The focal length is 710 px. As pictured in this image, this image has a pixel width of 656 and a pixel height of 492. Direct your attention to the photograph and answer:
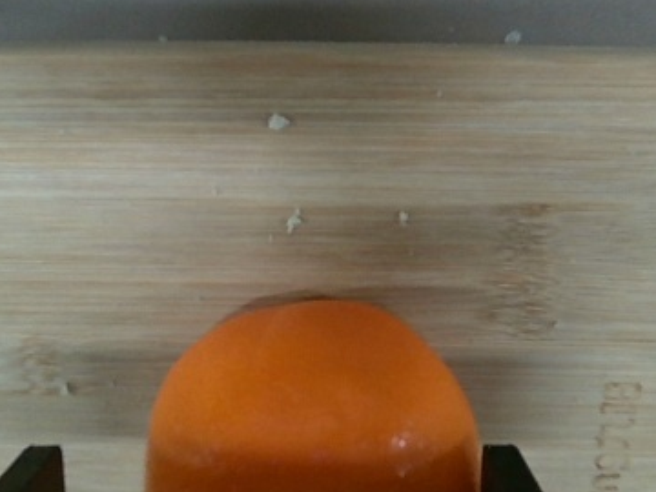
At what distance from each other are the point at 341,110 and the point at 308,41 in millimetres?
22

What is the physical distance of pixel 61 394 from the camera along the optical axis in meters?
0.19

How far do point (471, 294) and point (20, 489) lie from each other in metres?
0.11

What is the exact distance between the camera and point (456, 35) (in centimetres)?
16.5

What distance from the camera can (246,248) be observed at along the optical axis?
0.17 m

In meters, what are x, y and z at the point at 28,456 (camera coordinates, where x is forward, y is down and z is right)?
(0.145, 0.042, -0.061)

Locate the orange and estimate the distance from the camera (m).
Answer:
(314, 451), 0.135 m

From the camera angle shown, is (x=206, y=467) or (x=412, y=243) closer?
(x=206, y=467)

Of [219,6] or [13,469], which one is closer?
[13,469]

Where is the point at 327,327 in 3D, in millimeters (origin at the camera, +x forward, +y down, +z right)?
(154, 17, 0)

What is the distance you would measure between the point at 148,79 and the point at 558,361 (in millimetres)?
123

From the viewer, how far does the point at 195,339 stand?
7.18 inches

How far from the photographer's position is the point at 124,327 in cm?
18.1

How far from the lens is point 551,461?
0.650 ft

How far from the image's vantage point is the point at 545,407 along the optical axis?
0.19m

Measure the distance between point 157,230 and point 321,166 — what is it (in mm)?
43

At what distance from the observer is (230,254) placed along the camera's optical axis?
17.2cm

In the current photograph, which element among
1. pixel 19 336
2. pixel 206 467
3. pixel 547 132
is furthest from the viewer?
pixel 19 336
